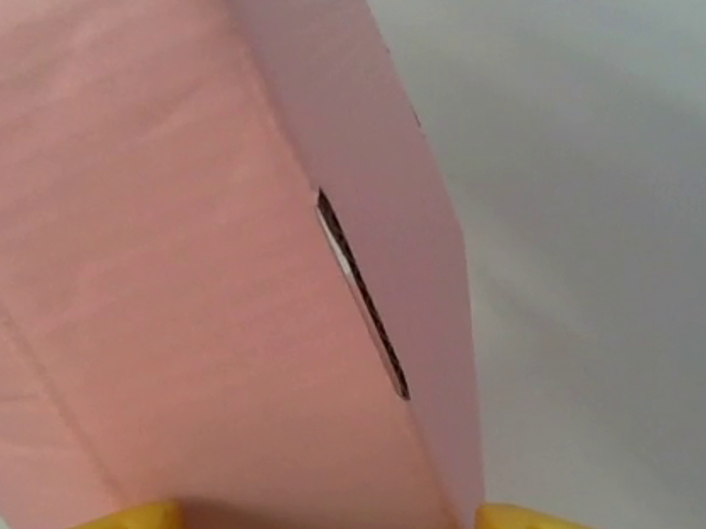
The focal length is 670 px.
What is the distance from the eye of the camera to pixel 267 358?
3.33 inches

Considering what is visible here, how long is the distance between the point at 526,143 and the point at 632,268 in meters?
0.11

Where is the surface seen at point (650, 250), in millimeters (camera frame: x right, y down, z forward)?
(158, -8, 356)

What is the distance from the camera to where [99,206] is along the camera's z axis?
3.06 inches

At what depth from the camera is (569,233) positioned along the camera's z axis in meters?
0.37

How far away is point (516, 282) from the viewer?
366 mm

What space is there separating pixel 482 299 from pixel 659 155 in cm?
13.5

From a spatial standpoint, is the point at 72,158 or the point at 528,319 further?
the point at 528,319

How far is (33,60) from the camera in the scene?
0.07 meters

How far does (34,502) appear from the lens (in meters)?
0.10

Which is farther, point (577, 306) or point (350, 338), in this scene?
point (577, 306)

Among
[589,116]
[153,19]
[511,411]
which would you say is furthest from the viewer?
[589,116]

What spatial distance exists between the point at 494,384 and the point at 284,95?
281mm

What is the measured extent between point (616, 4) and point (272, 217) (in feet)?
1.51

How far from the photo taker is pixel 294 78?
0.09 metres

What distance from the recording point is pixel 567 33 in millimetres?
458

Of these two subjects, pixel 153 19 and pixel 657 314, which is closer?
pixel 153 19

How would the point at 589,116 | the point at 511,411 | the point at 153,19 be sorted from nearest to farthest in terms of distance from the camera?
the point at 153,19, the point at 511,411, the point at 589,116

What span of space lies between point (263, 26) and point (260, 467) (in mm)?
58

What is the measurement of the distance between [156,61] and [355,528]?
0.220ft

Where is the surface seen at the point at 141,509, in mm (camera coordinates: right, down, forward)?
(-27, 32, 84)

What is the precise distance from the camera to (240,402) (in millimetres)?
87

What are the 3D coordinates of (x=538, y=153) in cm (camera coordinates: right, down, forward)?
(11.3, -6.8, 41.0)
